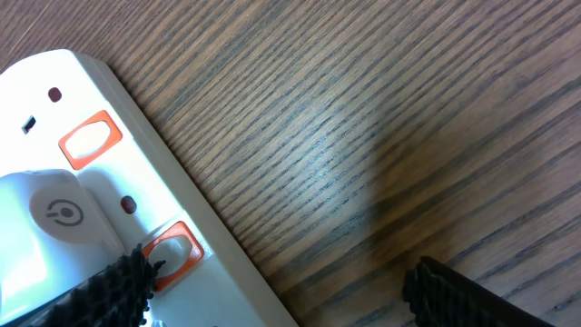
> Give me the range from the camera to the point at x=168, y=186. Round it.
Maybe 0.11 metres.
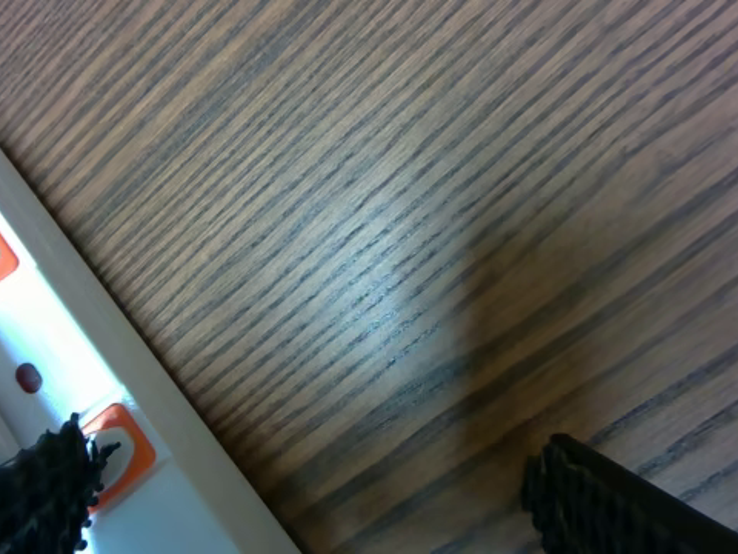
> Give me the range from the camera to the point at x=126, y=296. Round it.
Maybe 0.13 metres.
